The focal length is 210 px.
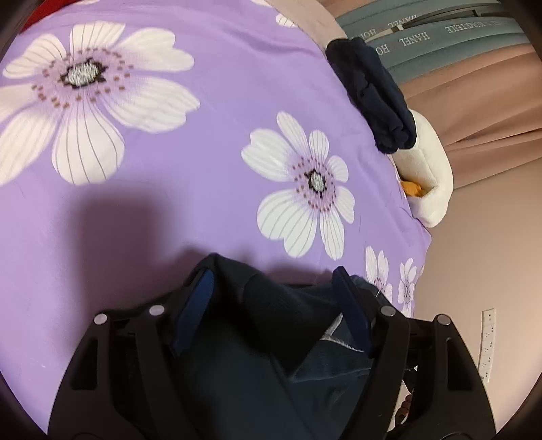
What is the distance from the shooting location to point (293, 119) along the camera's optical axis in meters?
0.316

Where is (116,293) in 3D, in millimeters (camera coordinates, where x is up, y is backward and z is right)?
(-53, -105, -105)

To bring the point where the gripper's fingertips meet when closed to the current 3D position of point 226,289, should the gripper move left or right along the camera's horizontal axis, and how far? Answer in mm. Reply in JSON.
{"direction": "left", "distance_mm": 33}

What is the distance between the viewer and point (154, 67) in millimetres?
156

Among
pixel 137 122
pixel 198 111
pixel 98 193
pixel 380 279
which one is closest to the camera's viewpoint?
pixel 98 193

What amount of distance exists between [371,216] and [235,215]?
1.233 ft

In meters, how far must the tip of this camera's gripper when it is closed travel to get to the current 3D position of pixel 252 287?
0.023

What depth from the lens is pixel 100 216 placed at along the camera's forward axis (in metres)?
0.109

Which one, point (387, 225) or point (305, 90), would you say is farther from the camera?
point (387, 225)

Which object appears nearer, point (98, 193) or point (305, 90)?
point (98, 193)

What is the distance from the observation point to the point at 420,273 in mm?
726

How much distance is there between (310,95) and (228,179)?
0.278 meters

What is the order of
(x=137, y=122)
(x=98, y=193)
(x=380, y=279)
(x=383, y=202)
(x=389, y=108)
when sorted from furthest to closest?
(x=383, y=202) > (x=380, y=279) > (x=389, y=108) > (x=137, y=122) > (x=98, y=193)

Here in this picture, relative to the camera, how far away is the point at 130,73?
13.6 centimetres

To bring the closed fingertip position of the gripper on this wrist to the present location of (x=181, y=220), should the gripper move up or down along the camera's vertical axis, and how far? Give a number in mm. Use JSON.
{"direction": "up", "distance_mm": 31}

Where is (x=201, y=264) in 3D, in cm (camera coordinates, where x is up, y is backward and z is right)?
(-3.9, -15.6, -5.5)

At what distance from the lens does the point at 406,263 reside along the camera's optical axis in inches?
24.98

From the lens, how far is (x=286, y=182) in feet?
0.856

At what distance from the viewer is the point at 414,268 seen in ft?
2.218

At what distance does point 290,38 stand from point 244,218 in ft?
1.183

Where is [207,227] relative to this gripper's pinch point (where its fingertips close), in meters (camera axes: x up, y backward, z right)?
(0.024, -0.041, -0.054)

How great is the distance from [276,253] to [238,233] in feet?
0.169

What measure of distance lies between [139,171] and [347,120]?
1.372 ft

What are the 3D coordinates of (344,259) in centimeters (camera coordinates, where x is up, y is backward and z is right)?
(-7.2, -31.8, 11.9)

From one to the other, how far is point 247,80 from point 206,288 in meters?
0.283

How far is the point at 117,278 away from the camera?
10.9 centimetres
